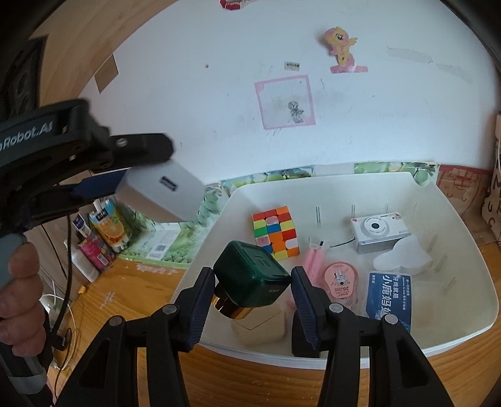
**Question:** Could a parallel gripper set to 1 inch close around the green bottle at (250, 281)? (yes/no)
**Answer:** no

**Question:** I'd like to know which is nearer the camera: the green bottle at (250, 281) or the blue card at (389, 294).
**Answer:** green bottle

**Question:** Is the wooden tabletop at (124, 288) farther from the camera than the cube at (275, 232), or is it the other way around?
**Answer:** wooden tabletop

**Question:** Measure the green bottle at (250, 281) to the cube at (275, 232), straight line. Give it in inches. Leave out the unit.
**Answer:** 6.2

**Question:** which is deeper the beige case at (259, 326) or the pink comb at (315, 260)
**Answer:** pink comb

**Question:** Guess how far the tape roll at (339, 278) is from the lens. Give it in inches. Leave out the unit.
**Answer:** 8.2

